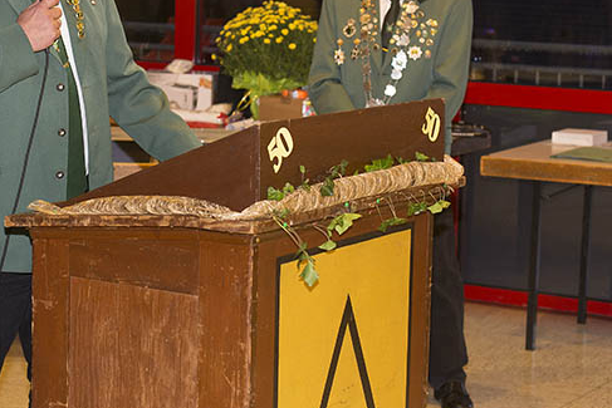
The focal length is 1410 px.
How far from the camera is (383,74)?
178 inches

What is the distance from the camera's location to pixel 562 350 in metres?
5.60

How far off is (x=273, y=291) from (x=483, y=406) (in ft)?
8.48

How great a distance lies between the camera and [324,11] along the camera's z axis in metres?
4.66

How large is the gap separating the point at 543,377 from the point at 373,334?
2616 millimetres

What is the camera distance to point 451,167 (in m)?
2.84

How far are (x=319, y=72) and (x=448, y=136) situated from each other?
1.67ft

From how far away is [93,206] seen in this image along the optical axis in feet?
8.15

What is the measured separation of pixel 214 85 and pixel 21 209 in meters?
2.94

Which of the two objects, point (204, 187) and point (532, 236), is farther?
point (532, 236)

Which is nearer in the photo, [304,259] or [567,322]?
[304,259]

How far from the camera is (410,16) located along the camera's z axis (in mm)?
4472

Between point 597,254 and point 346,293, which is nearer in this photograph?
point 346,293

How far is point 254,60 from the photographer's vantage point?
541 centimetres

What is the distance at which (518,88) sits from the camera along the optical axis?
20.4 feet

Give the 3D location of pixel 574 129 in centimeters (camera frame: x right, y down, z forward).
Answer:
(113, -31, 594)

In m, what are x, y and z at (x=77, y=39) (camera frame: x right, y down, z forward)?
(-0.51, -0.37, 3.11)

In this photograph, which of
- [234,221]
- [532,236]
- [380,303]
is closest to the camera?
[234,221]

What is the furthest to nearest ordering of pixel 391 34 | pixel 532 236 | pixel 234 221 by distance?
1. pixel 532 236
2. pixel 391 34
3. pixel 234 221

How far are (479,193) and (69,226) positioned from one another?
412 centimetres

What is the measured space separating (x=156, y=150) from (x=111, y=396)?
897 millimetres

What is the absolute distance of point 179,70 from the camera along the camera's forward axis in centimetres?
615

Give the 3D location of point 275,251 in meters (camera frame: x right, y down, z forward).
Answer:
(-0.05, 0.08, 2.37)
